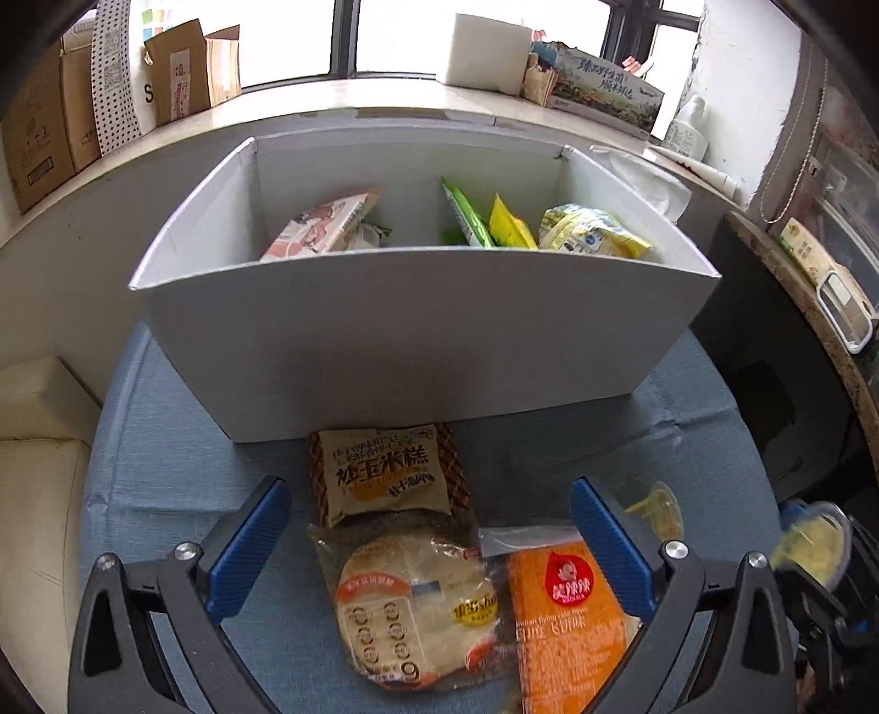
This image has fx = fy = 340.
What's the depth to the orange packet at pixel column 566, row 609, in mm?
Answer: 118 millimeters
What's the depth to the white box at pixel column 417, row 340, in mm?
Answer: 134 millimeters
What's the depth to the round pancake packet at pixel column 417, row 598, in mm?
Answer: 125 millimeters
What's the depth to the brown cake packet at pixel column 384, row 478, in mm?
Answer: 159 millimeters
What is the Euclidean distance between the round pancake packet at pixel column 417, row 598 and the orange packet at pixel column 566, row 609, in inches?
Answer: 2.7 inches
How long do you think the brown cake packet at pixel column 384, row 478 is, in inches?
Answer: 3.1 inches
